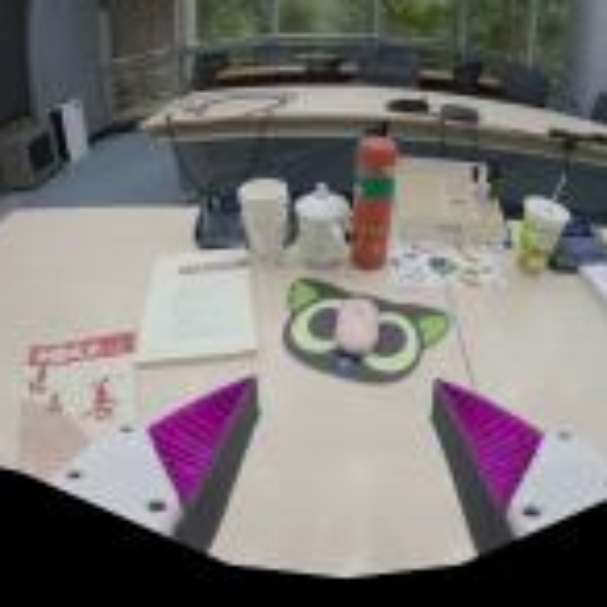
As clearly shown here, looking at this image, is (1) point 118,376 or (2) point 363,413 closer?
(2) point 363,413

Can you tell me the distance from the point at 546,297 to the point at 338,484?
0.48m

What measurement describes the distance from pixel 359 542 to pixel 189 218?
718 millimetres

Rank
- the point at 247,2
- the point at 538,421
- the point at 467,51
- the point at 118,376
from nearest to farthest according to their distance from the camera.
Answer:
1. the point at 538,421
2. the point at 118,376
3. the point at 247,2
4. the point at 467,51

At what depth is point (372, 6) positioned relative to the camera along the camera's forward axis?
3541 mm

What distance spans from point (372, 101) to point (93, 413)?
1.90 meters

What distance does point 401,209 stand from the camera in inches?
26.71

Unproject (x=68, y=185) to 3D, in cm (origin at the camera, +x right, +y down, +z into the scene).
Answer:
(-235.5, -103.2, 287.2)

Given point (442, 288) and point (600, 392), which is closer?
point (600, 392)

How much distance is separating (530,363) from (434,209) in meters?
0.37

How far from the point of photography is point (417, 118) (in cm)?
143.7

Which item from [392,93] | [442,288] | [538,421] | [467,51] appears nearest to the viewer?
[538,421]

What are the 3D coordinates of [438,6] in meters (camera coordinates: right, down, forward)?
(1.751, -3.993, 3.447)

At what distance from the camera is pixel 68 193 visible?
2.70 m

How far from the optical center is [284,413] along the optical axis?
425 millimetres

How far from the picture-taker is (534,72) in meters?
2.18

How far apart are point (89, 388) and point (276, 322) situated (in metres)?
0.30

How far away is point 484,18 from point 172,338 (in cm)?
562.6

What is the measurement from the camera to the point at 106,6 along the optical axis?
315.9 centimetres

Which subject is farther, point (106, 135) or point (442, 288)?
point (106, 135)

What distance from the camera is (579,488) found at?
6.4cm

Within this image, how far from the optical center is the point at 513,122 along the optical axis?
4.812ft

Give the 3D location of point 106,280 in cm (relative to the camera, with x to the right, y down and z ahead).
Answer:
(-38.1, -3.0, 62.5)
